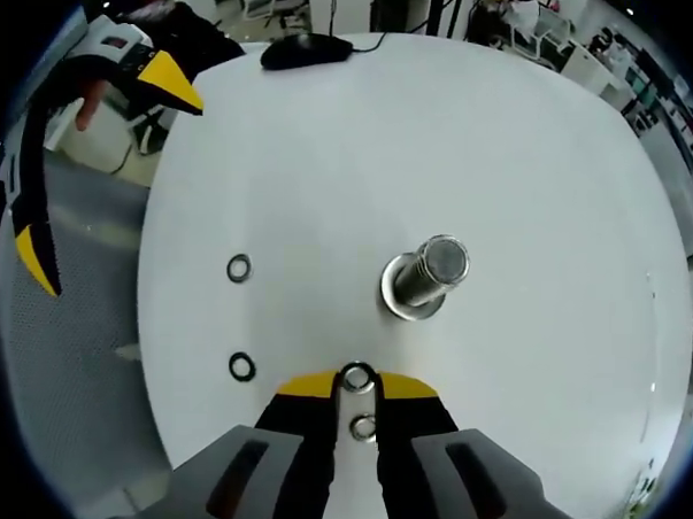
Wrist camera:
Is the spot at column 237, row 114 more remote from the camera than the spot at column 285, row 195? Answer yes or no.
yes
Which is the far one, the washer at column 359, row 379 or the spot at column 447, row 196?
the spot at column 447, row 196
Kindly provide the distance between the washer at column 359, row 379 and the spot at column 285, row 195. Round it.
0.13 m
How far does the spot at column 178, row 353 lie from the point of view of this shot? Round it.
0.13 m
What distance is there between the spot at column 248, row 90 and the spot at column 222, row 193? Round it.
0.15 m
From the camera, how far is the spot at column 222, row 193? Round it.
0.17 m
